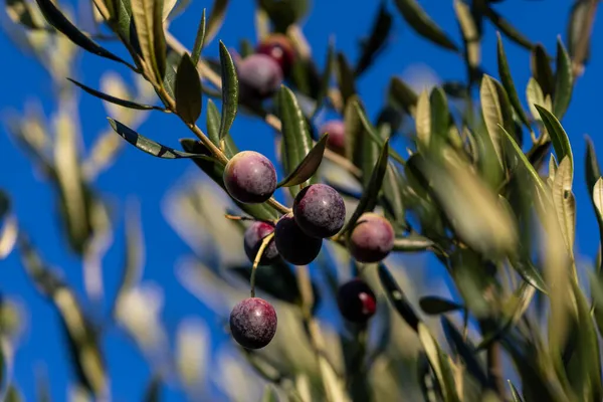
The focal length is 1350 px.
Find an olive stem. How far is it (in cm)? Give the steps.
Position in the image: (257, 260)
Opposite edges: (251, 296), (268, 234)
Apparent size = √((268 − 251)² + (296 − 234)²) = 64 px
Physical size ≈ 2.3 cm
Depth = focal length × physical size ÷ apparent size = 1350 × 2.3 ÷ 64 = 48.5 cm
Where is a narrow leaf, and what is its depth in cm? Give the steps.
Position in the image: (150, 144)
Opposite edges: (109, 123), (212, 160)
Apparent size = √((212 − 109)² + (160 − 123)²) = 109 px
Physical size ≈ 3.5 cm
Depth = focal length × physical size ÷ apparent size = 1350 × 3.5 ÷ 109 = 43.3 cm
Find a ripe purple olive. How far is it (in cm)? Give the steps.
Position in the image: (250, 177)
Opposite edges: (231, 159), (269, 197)
Apparent size = √((269 − 231)² + (197 − 159)²) = 54 px
Physical size ≈ 1.7 cm
Depth = focal length × physical size ÷ apparent size = 1350 × 1.7 ÷ 54 = 42.5 cm
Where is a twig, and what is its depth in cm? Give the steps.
Position in the image: (268, 117)
Opposite edges: (166, 40), (359, 177)
Apparent size = √((359 − 166)² + (177 − 40)²) = 237 px
Physical size ≈ 10.4 cm
Depth = focal length × physical size ÷ apparent size = 1350 × 10.4 ÷ 237 = 59.2 cm
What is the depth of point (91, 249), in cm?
81.7
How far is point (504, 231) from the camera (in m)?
0.424
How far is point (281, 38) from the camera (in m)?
0.690
